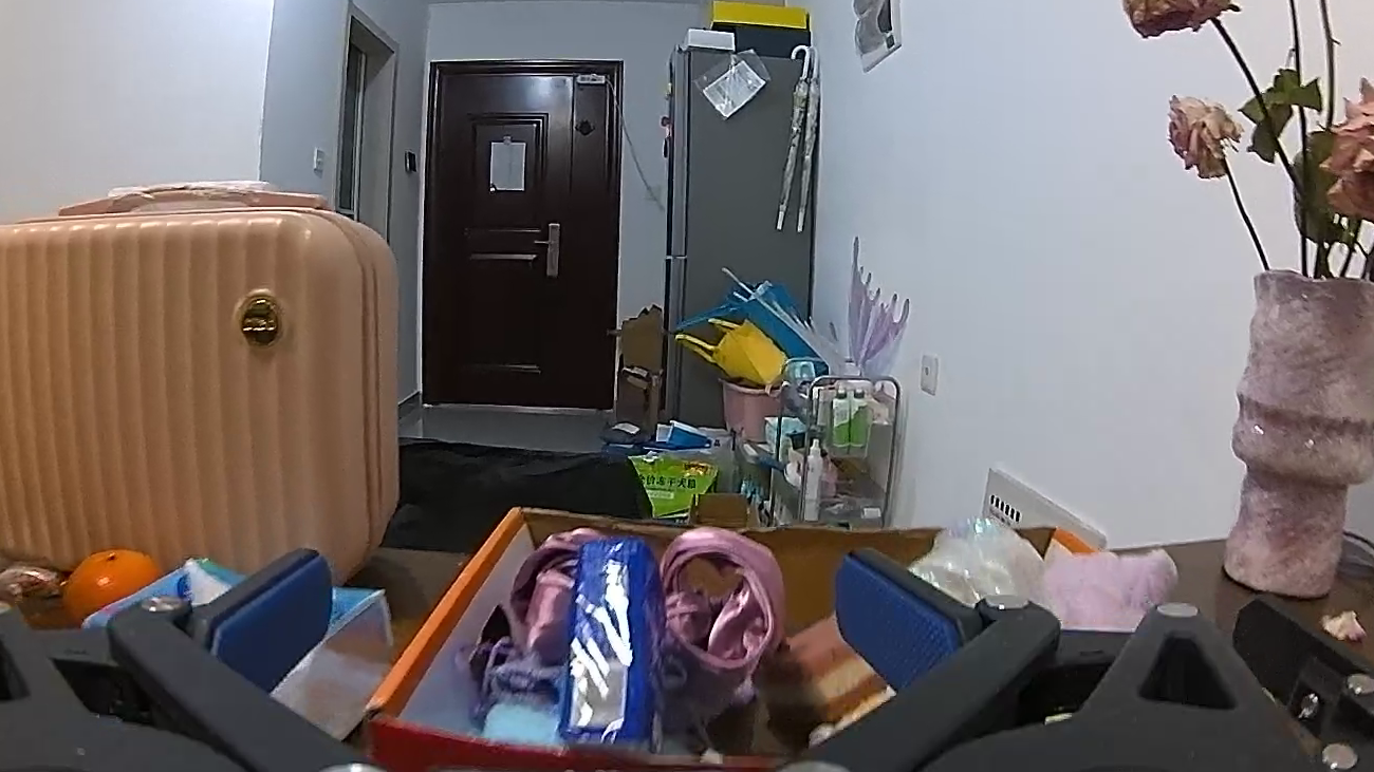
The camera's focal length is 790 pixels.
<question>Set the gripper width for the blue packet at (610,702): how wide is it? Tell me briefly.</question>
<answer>Something like 2.8 cm.</answer>
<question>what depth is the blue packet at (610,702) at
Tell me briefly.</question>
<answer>It's about 21.2 cm away.</answer>
